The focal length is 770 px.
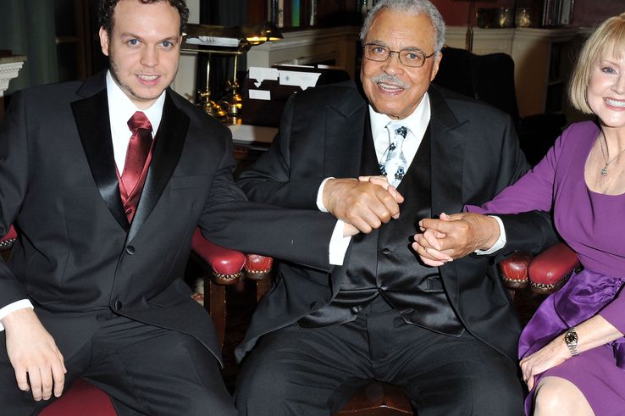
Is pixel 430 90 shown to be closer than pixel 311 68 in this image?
Yes

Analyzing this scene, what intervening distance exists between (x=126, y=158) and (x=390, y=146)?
0.69m

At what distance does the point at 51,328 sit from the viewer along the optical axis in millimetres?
1806

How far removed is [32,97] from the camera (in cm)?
187

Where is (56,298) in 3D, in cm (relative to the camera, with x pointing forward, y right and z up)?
(185, -61, -21)

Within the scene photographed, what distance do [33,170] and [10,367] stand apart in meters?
0.46

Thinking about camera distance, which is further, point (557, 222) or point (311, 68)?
point (311, 68)

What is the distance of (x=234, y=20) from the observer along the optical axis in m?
5.09

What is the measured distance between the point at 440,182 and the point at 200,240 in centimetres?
64

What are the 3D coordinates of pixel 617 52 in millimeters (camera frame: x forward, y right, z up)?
(1805, 722, 367)

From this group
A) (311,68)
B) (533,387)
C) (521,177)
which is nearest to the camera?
(533,387)

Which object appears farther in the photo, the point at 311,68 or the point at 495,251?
the point at 311,68

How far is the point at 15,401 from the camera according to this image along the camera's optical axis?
162 centimetres

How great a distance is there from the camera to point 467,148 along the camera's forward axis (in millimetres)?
2039

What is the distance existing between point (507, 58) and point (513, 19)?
11.6ft

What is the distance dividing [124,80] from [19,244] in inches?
19.2

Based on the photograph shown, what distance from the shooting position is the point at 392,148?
6.76 feet

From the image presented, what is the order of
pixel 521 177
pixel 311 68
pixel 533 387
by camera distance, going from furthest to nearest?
1. pixel 311 68
2. pixel 521 177
3. pixel 533 387

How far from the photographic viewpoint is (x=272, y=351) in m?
1.87

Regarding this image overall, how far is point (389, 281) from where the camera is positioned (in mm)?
1943

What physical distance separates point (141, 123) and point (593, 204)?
1.13 meters

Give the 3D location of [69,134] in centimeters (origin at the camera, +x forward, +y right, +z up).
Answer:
(184, -57, 17)

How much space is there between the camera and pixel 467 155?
2.04 meters
